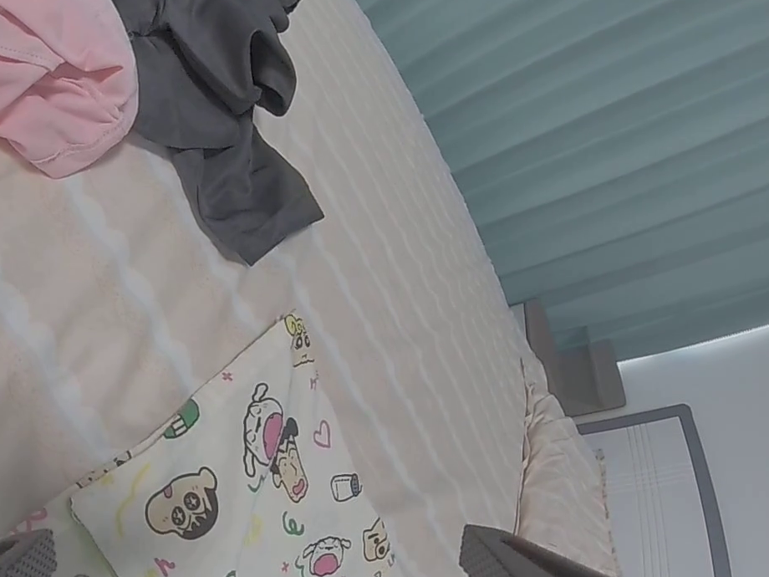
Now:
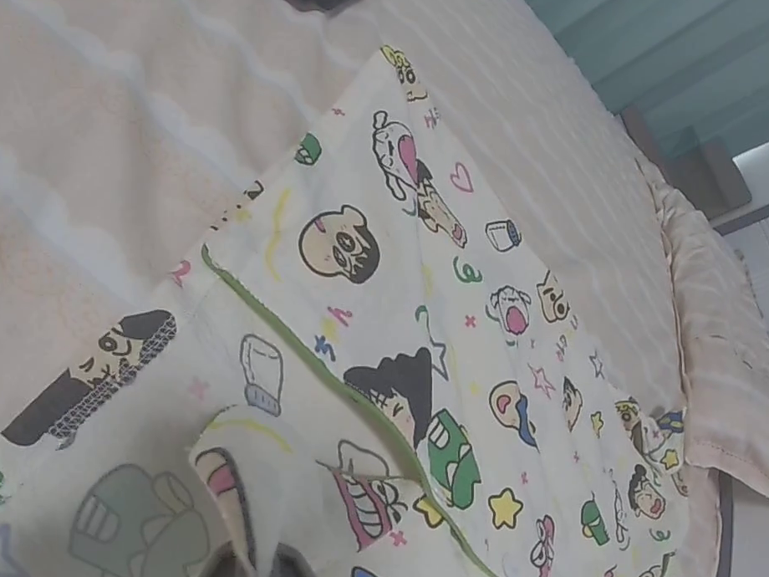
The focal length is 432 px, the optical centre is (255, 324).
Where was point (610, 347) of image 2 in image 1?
[429, 570]
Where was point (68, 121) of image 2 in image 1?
out of view
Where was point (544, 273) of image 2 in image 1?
[374, 520]
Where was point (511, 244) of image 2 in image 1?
[351, 494]
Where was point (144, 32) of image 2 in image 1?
[67, 295]
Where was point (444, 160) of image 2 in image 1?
[312, 418]
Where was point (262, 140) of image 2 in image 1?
[138, 422]
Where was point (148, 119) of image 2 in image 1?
[46, 399]
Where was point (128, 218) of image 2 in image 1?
[11, 495]
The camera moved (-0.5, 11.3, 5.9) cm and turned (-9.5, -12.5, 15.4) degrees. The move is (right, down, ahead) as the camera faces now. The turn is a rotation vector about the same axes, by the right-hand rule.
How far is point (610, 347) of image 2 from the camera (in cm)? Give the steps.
In image 1: (429, 570)
Lens distortion: too large to triangulate
Depth ~ 34.9 cm
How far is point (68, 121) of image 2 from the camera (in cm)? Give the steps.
In image 1: out of view, so can't triangulate
Depth ~ 15.8 cm
